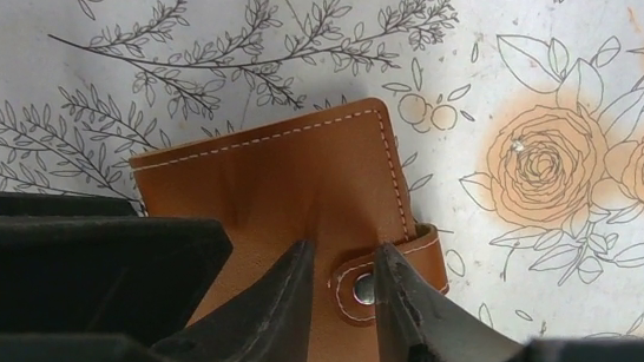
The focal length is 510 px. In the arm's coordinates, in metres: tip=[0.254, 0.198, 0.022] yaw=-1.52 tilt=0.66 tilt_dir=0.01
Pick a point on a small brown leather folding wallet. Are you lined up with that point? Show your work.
Small brown leather folding wallet: pixel (297, 179)
Going straight down, the gripper lands at: (342, 249)
Offset right in the picture ≈ -0.013 m
Offset up in the picture ≈ 0.022 m
Picture right, in the arm's axes = (cos(yaw), sin(yaw)) = (cos(-1.52), sin(-1.52)) = (0.051, -0.999)
Picture up, in the arm's axes = (-sin(yaw), cos(yaw)) = (0.999, 0.051)
Move = offset right * picture right + offset up * picture up = -0.013 * (0.051, -0.999) + 0.022 * (0.999, 0.051) = (0.021, 0.014) m
Target = tip + move = (0.254, 0.198) + (0.021, 0.014) = (0.275, 0.212) m
Distance to move = sqrt(0.021^2 + 0.014^2) = 0.025 m
Lined up (within 0.02 m)? 0.025 >= 0.02, so no
